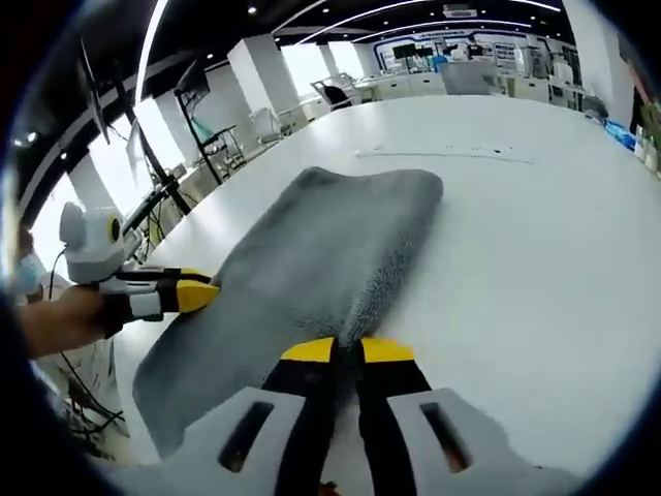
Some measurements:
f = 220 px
Camera distance of the white power strip @ x=444, y=154?
[a] 27 centimetres [b] 13 centimetres
[a]

Camera distance of the towel @ x=310, y=258?
[a] 38 centimetres [b] 17 centimetres [c] 8 centimetres [d] 82 centimetres
[b]

Camera distance of pixel x=306, y=311?
[a] 14 centimetres [b] 7 centimetres
[a]

Camera distance of pixel x=307, y=246?
[a] 18 centimetres [b] 12 centimetres
[a]

Camera distance of pixel x=447, y=257?
[a] 56 centimetres [b] 24 centimetres [c] 15 centimetres [d] 36 centimetres
[c]

Camera distance of pixel x=514, y=167?
[a] 5 centimetres [b] 10 centimetres [c] 39 centimetres [d] 20 centimetres
[d]

